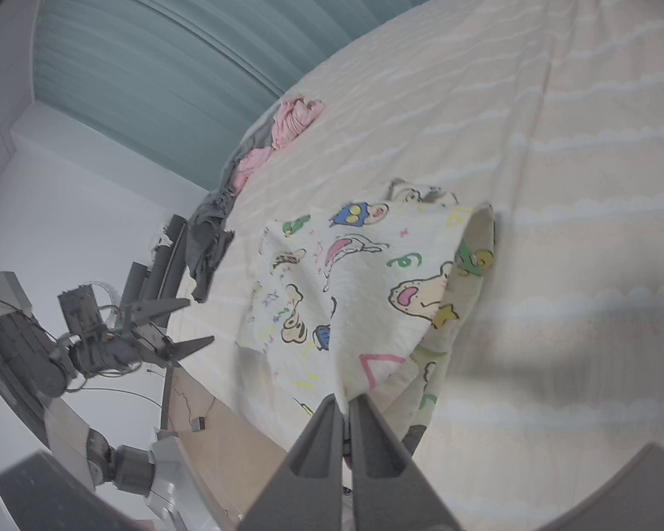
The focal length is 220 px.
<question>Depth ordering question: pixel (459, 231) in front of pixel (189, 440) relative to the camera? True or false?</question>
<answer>True.</answer>
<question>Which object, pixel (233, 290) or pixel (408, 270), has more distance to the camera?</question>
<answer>Pixel (233, 290).</answer>
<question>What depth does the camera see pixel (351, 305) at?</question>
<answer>4.0 inches.</answer>
